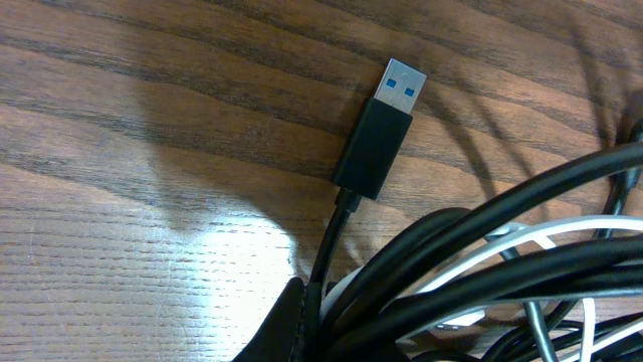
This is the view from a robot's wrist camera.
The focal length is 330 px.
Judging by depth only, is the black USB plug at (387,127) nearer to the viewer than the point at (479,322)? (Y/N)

Y

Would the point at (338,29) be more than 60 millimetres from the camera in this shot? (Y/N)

Y

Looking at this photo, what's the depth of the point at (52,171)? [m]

About 0.089 metres from the camera.

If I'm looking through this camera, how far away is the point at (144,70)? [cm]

Roughly 8.4 centimetres.

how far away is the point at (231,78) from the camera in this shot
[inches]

The depth is 3.5 inches.

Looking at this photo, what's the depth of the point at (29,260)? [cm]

Looks like 9.7 centimetres.

